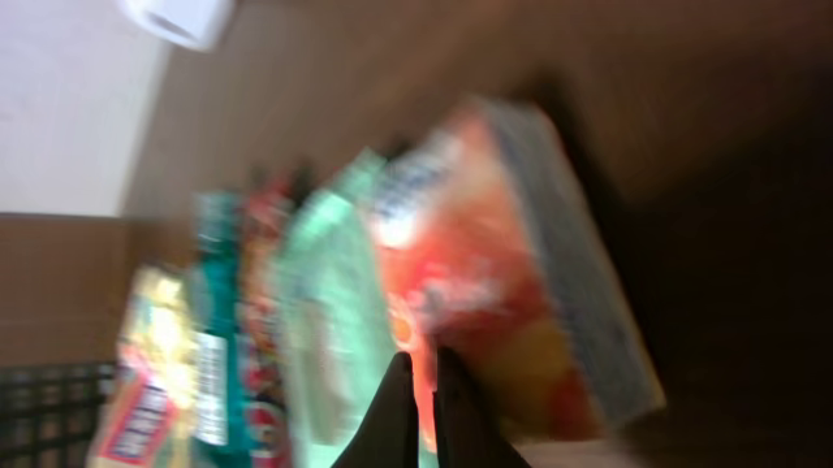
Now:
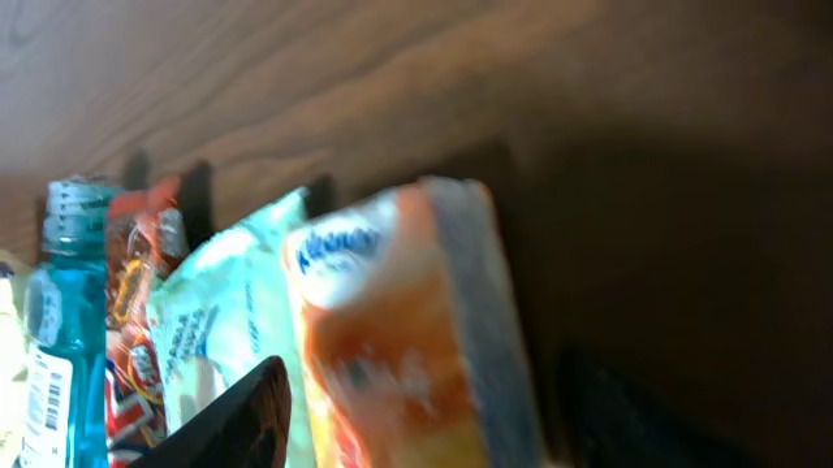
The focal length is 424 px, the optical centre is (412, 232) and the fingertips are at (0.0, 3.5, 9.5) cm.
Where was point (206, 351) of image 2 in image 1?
[315, 298]
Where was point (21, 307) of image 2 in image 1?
[189, 301]
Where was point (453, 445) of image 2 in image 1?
[533, 344]
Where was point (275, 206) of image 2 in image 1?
[359, 168]
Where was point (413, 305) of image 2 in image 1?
[481, 221]
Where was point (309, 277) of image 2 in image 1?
[390, 223]
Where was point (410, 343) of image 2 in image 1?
[480, 256]
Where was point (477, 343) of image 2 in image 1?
[547, 243]
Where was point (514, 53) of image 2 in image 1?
out of view
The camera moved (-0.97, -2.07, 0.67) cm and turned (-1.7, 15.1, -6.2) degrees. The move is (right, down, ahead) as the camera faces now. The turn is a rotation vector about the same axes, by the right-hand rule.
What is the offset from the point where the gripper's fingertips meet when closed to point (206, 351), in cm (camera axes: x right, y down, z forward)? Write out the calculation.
Match in image 1: (315, 298)
Lens distortion: small
Corrected for the turn = (315, 298) rotated by (1.7, -15.1, 6.2) degrees = (181, 273)
Disparity in y = 273 − 351 = -78 px
Pixels from centre = 273 − 232 = 41 px
Depth = (focal length × move down − pixels from centre × move ahead) / disparity = (424 × (-2.07) − 41 × 0.67) / (-78) = (-877.68 − 27.47) / (-78) = -905.15 / (-78) = 11.6 cm
Right of the camera = (x − centre x) × depth / focal length = (206 − 412) × 11.6 / 424 = -5.6 cm
Down from the camera = (y − centre y) × depth / focal length = (351 − 232) × 11.6 / 424 = 3.3 cm
Offset = (right, down, depth) − fingertips = (-5.6, 3.3, 11.6) − (0.0, 3.5, 9.5) = (-5.6, -0.2, 2.1) cm
Between the fingers? no
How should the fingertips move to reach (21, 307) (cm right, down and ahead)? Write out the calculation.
Match in image 1: (189, 301)
Lens distortion: small
Corrected for the turn = (189, 301) rotated by (1.7, -15.1, 6.2) degrees = (13, 265)
Disparity in y = 265 − 307 = -42 px
Pixels from centre = 265 − 232 = 33 px
Depth = (focal length × move down − pixels from centre × move ahead) / disparity = (424 × (-2.07) − 33 × 0.67) / (-42) = (-877.68 − 22.11) / (-42) = -899.79 / (-42) = 21.4 cm
Right of the camera ≈ -20.0 cm
Down from the camera ≈ 3.8 cm
Offset = (right, down, depth) − fingertips = (-20.0, 3.8, 21.4) − (0.0, 3.5, 9.5) = (-20.0, 0.3, 11.9) cm
Between the fingers? no
